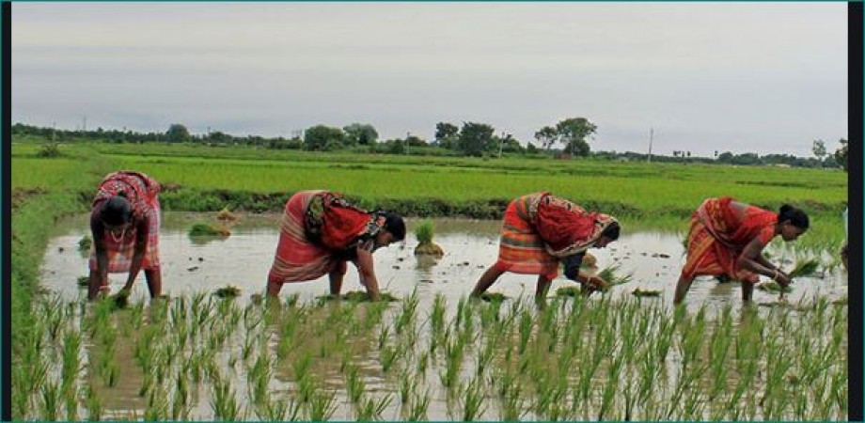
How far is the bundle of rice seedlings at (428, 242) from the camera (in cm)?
1087.1
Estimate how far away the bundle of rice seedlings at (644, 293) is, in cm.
834.4
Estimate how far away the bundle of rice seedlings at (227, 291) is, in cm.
765.6
